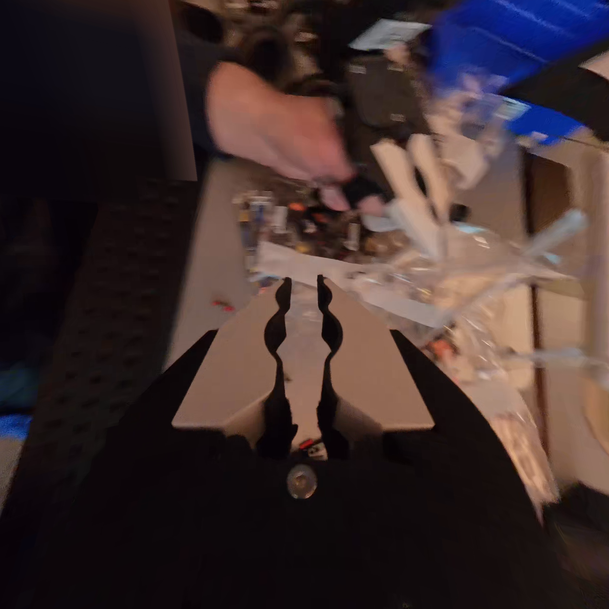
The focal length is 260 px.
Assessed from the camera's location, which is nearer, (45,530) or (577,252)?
(45,530)

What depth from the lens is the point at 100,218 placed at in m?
0.270

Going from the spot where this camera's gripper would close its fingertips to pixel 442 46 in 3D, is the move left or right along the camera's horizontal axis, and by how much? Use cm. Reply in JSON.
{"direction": "right", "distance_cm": 20.1}

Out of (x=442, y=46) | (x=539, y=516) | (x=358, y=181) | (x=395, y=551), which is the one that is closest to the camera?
(x=395, y=551)

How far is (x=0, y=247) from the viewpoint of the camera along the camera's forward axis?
25.0 centimetres

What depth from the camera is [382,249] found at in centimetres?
35.1

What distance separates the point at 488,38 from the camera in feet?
1.108

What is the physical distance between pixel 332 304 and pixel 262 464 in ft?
0.225

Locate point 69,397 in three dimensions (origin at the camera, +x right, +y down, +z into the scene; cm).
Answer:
(-21.9, 8.7, 23.8)

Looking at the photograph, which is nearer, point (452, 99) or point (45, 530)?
point (45, 530)

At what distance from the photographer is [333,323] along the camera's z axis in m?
0.100

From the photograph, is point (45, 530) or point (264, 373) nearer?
point (264, 373)

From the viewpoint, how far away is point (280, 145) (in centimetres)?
22.5

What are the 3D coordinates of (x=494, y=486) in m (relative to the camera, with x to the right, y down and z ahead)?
(0.039, 0.037, 0.053)

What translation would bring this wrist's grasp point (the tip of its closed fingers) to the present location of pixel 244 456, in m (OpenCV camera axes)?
(-0.014, 0.048, -0.097)

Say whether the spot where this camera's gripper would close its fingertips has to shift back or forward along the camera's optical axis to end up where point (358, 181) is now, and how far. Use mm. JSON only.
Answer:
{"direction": "forward", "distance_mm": 49}

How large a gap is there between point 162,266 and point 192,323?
0.069 m

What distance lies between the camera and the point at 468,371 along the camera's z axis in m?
0.338

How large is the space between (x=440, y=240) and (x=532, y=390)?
33.2cm

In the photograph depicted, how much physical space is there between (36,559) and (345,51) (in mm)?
465

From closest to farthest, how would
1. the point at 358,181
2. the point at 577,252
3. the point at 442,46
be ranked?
the point at 358,181 < the point at 442,46 < the point at 577,252

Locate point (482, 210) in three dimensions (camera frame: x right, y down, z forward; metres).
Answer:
(0.289, -0.152, 0.415)

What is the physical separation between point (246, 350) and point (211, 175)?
31.6cm

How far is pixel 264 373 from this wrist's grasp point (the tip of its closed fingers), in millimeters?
85

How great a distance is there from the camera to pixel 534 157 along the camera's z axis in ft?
1.523

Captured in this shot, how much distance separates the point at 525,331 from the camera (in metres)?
0.386

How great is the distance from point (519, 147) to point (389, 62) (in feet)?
1.404
